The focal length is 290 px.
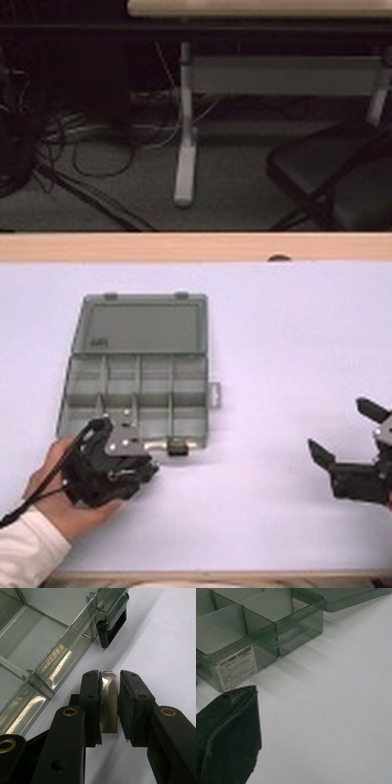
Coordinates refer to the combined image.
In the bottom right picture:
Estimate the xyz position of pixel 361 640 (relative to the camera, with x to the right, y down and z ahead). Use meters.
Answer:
(0.071, -0.047, 0.297)

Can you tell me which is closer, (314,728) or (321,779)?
(321,779)

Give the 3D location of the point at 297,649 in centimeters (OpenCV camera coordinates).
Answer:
(0.4, -3.7, 29.5)

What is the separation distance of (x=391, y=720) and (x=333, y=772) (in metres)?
0.06

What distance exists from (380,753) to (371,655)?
0.371 ft

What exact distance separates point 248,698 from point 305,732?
0.13m

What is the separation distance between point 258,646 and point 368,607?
0.16 metres

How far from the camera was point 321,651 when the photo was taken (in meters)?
0.29

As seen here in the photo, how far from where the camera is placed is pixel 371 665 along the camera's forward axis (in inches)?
10.53

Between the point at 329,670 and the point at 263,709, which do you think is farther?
the point at 329,670

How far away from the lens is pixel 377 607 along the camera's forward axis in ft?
1.14

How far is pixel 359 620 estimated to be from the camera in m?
0.33

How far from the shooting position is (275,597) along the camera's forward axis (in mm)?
307

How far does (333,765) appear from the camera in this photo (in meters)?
0.19

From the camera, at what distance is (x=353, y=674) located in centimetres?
26.0

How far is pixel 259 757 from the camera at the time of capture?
0.677ft
